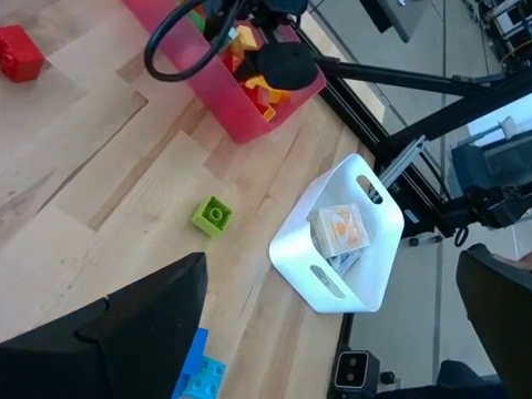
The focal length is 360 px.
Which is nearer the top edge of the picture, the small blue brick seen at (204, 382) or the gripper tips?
the gripper tips
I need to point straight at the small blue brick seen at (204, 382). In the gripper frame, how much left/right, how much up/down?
3.8 inches left, 7.8 inches down
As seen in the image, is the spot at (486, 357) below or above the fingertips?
below
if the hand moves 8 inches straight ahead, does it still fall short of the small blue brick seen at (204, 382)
no
